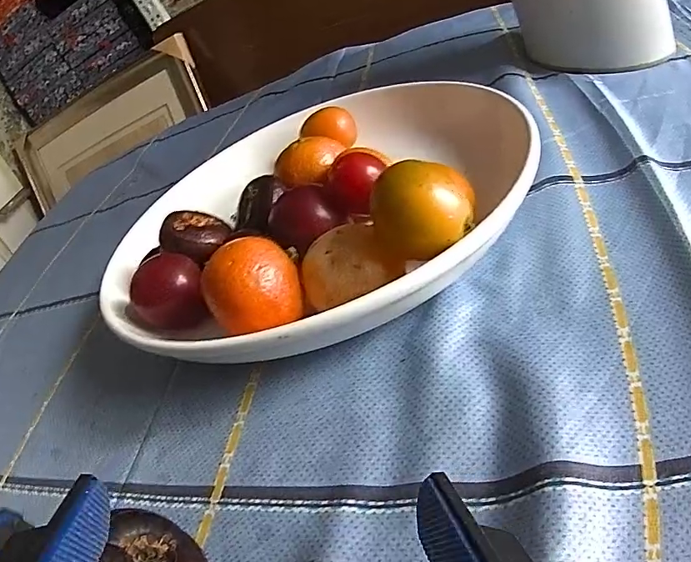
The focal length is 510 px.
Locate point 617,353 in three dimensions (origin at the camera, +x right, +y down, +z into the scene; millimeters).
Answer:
(99, 22, 165)

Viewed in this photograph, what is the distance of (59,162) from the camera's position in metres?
1.315

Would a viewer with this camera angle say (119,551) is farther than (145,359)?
No

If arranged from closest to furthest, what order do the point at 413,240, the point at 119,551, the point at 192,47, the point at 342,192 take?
1. the point at 119,551
2. the point at 413,240
3. the point at 342,192
4. the point at 192,47

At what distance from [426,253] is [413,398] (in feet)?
0.173

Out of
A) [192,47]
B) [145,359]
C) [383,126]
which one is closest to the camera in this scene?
[145,359]

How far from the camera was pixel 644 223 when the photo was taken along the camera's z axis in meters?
0.207

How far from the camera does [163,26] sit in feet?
3.765

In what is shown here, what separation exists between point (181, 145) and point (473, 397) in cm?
52.3

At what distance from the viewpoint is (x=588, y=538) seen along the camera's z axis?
0.392 ft

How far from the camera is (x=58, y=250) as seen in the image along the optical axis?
489mm

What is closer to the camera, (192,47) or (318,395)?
(318,395)

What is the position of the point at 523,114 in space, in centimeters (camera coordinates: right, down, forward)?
(9.4, -8.7, 24.6)

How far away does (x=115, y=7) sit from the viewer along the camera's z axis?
1180mm

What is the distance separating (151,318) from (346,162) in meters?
0.118

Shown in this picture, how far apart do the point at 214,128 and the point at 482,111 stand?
387 mm

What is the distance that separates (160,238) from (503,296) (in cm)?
17.6

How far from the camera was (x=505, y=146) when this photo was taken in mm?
257

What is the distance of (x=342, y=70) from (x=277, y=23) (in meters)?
0.683

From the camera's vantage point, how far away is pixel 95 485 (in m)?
0.099

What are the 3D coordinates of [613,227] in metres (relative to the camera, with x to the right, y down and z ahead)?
(0.124, -0.028, 0.214)

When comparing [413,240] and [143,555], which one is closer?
[143,555]

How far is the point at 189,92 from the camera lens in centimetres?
117.5
